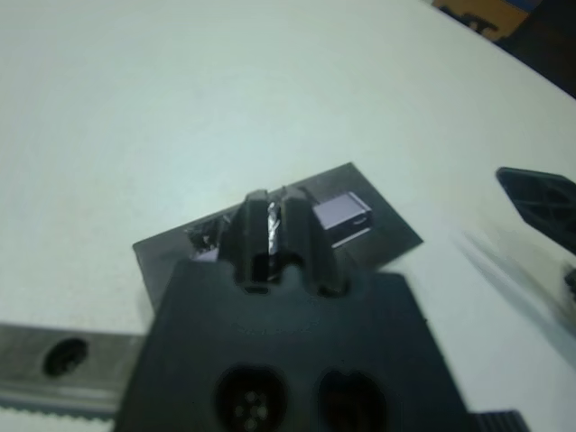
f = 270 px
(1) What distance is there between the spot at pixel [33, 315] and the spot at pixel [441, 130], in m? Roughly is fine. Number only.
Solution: 0.37
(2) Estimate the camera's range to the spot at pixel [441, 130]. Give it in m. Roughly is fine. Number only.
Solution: 0.30
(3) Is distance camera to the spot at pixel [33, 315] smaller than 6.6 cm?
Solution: No
